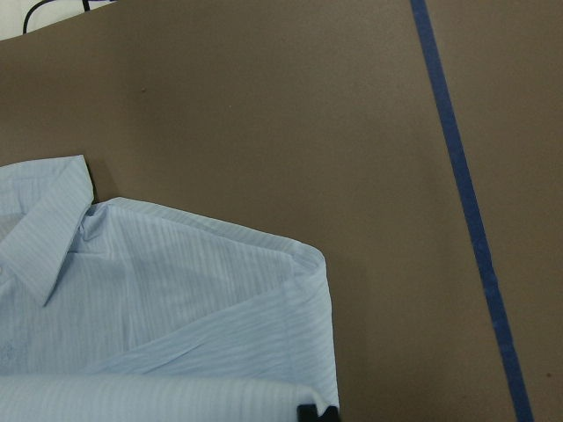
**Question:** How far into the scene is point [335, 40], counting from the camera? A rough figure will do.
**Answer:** Point [335, 40] has a depth from the camera of 0.30 meters.

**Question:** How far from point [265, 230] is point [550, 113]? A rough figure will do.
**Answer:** The direct distance between point [550, 113] and point [265, 230] works out to 0.21 meters.

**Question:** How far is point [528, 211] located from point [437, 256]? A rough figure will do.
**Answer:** From point [528, 211] to point [437, 256] it is 0.07 meters.

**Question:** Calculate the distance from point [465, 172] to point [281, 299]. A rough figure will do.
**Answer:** The segment joining point [465, 172] and point [281, 299] has a length of 0.15 meters.

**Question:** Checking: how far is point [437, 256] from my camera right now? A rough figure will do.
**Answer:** The range from the camera to point [437, 256] is 0.28 meters.

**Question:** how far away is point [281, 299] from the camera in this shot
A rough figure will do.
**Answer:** From the look of it, point [281, 299] is 0.28 meters from the camera.

